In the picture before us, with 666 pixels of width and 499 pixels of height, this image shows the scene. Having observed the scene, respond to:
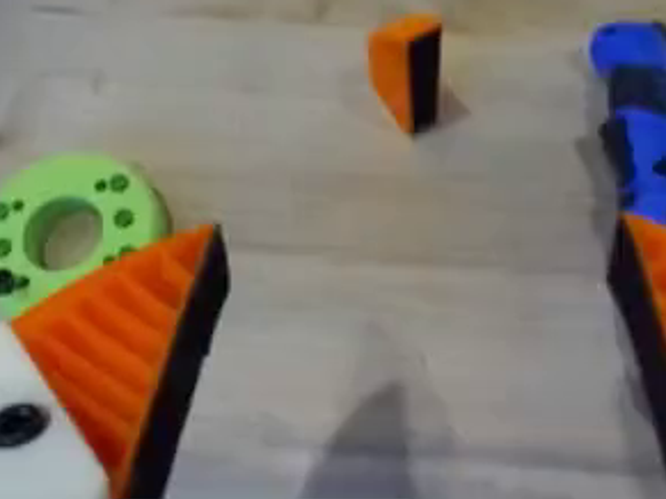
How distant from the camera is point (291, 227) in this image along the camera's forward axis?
1.382 ft

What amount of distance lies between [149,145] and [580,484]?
0.27 meters

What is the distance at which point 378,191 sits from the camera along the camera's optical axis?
42.4cm

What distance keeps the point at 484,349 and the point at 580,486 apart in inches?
2.85

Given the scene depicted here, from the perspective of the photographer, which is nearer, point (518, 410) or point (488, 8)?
point (518, 410)

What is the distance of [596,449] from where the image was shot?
1.217ft

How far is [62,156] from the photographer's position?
0.43 metres

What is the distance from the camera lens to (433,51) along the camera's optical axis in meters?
0.36

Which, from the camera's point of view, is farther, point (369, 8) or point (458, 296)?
point (369, 8)

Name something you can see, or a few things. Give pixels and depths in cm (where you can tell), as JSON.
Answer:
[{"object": "bright green ring disc", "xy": [69, 225]}, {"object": "blue screwdriver", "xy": [664, 152], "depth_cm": 37.4}]

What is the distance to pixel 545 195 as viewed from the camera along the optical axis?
0.41 metres

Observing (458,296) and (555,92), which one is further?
(555,92)

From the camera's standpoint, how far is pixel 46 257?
42.4 cm

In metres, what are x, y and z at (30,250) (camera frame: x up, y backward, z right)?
(0.000, -0.414, -0.143)

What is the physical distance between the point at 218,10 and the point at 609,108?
0.731ft

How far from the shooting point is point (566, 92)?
432 millimetres

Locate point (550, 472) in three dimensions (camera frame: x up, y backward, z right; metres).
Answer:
(-0.098, -0.370, 0.096)
